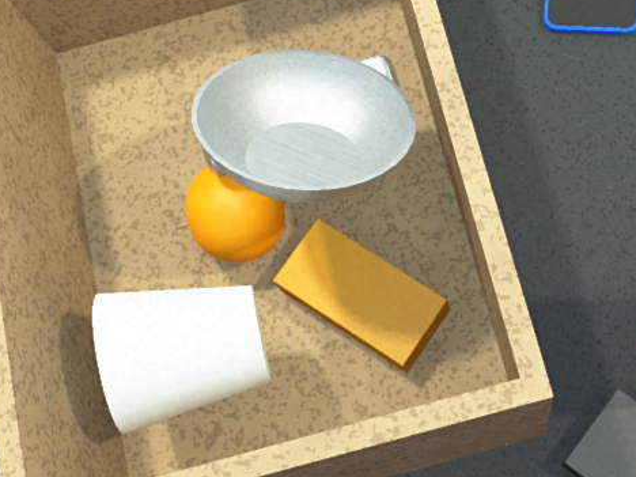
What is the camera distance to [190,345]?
0.64 m

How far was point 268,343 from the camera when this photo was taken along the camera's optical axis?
757mm

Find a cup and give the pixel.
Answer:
(177, 351)

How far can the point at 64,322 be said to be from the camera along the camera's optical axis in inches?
27.91

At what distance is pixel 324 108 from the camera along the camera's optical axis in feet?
2.24

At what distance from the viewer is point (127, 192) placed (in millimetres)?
813

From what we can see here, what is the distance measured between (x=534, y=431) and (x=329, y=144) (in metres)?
0.23

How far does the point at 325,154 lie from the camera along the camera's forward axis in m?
0.66

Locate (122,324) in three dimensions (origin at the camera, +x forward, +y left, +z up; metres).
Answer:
(0.639, 0.115, -0.051)

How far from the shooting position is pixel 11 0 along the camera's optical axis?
2.568 feet

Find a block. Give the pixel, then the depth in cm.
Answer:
[362,295], 72.3 cm

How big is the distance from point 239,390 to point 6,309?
0.478 ft

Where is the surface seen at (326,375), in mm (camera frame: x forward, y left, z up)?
(743, -6, -97)

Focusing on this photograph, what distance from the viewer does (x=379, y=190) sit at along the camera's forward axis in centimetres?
77.7
